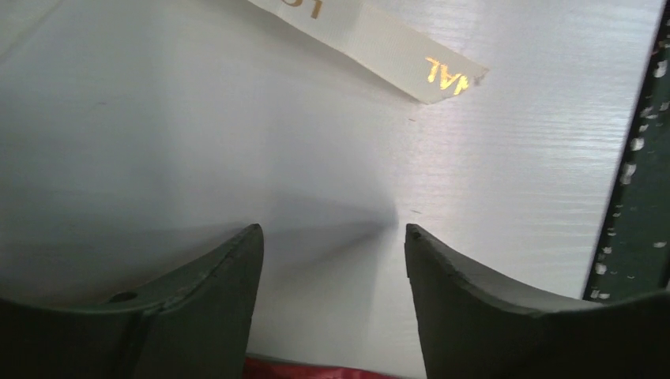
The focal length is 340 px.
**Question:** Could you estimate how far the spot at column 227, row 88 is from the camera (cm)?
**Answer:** 13.4 centimeters from the camera.

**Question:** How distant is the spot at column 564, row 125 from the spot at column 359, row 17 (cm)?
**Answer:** Somewhere around 10.7 centimeters.

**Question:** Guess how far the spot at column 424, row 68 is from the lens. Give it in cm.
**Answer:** About 14.1 centimeters from the camera.

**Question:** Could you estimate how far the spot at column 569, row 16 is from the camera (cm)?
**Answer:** The spot at column 569, row 16 sits about 14.3 centimeters away.

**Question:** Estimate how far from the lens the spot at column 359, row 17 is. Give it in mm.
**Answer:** Somewhere near 133 millimeters.

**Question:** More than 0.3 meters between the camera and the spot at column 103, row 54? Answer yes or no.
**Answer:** No.

